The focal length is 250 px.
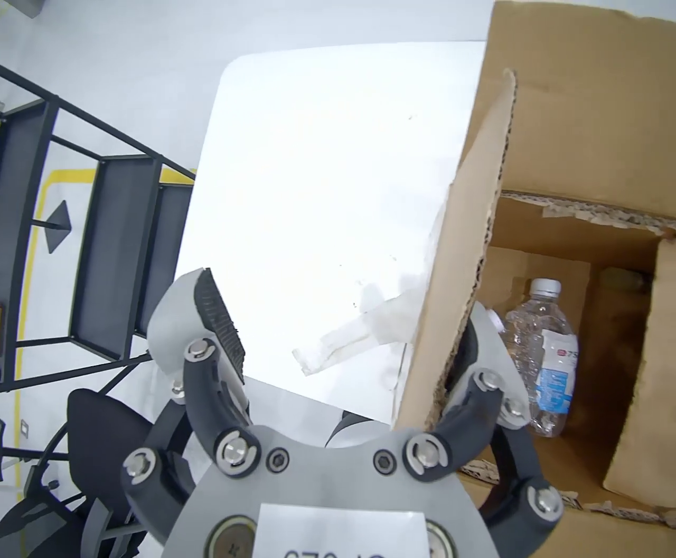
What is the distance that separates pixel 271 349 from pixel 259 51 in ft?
5.045

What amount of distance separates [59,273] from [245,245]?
79.02 inches

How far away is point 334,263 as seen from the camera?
1.313ft

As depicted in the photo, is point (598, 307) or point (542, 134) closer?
point (542, 134)

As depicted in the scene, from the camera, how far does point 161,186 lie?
121.2 cm

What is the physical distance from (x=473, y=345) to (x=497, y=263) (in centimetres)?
30.0

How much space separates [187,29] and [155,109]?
528 millimetres

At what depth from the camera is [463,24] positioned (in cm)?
96.4

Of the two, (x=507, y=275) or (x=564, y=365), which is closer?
(x=564, y=365)

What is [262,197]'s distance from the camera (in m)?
0.444

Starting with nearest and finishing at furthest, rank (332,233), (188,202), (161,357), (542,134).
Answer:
1. (161,357)
2. (542,134)
3. (332,233)
4. (188,202)

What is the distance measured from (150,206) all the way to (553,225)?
3.675ft

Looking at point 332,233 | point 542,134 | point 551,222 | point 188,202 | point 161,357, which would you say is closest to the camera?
point 161,357

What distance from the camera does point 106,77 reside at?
1574 millimetres

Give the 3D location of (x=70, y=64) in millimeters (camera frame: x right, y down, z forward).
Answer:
(-2079, -1769, 1767)

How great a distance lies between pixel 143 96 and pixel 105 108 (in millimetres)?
368

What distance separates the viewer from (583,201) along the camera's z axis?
180mm

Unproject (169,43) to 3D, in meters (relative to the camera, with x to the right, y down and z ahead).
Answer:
(-0.969, -1.466, 1.417)

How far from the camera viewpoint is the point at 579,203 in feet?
0.601

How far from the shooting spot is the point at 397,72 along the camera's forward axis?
1.280 feet

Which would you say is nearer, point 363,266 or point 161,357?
point 161,357

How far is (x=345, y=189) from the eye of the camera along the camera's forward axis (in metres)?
0.404

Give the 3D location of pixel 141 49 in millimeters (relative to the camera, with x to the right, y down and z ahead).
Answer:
(-1208, -1521, 1489)
